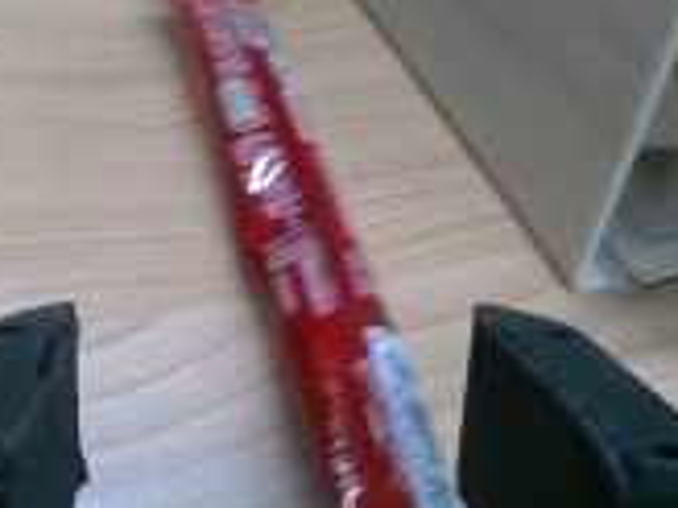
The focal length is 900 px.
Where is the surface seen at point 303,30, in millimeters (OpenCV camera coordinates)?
(-9, -53, 221)

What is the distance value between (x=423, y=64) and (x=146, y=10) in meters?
0.07

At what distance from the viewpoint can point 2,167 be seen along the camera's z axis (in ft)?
0.54

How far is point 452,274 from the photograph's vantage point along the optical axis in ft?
0.59

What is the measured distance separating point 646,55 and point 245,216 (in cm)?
7.1

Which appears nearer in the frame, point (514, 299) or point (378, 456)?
point (378, 456)

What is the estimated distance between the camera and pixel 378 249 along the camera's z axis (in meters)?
0.18

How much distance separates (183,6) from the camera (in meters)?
0.20

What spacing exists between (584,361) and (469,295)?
0.284 feet

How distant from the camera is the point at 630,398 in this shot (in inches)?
3.27

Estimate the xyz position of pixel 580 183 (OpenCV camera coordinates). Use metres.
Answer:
(0.044, -0.013, 0.177)

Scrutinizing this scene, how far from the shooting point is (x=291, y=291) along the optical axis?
151 millimetres

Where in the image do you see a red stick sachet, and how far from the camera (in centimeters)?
(324, 291), 15.0 centimeters

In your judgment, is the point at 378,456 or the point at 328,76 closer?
the point at 378,456

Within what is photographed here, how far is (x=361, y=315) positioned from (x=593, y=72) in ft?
0.21

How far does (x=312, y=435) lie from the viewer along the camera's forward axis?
0.15 meters

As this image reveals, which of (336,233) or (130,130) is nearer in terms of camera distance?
(336,233)

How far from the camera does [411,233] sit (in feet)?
0.60
